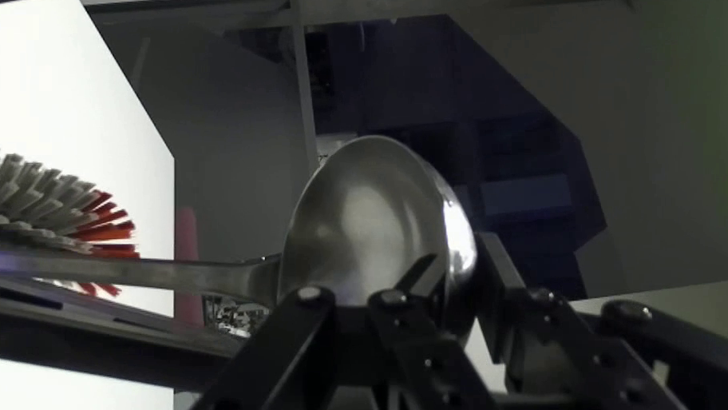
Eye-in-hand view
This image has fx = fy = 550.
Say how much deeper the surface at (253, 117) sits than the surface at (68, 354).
7.0 feet
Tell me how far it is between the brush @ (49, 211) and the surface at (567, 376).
0.7 feet
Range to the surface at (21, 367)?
2.0 feet
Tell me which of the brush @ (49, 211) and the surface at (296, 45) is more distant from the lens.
the surface at (296, 45)
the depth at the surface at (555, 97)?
9.9 feet
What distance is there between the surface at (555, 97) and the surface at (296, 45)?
5.0 feet
